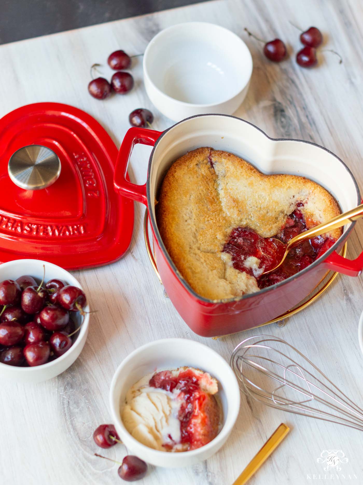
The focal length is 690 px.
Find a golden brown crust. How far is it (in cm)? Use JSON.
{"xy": [225, 209], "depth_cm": 65.5}
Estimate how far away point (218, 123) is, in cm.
64.6
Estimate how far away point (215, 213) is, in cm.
64.9
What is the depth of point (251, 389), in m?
0.626
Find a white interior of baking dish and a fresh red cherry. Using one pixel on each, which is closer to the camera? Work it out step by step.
White interior of baking dish: at (253, 153), depth ≈ 65.8 cm
Fresh red cherry: at (272, 48), depth ≈ 77.8 cm
Comparison: 65.8 < 77.8
Closer: white interior of baking dish
